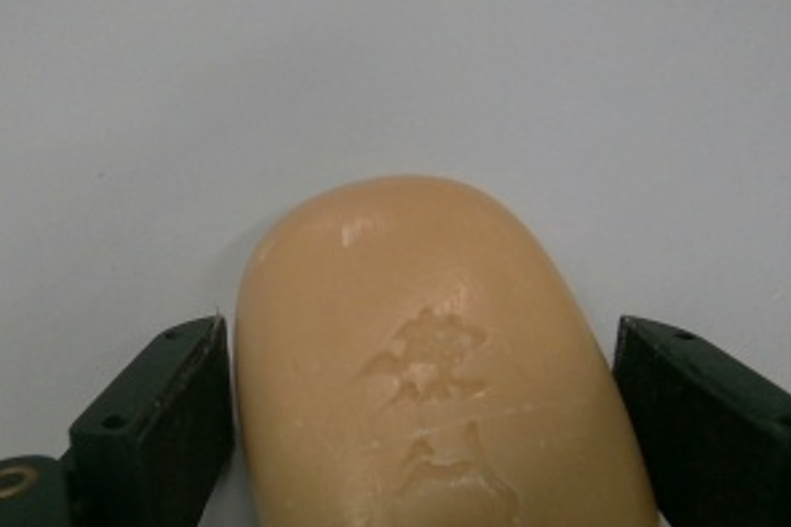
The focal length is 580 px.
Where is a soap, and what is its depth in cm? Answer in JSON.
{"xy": [450, 485], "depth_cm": 6.7}
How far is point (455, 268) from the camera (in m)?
0.091
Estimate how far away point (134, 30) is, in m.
0.138
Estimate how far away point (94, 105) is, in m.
0.130
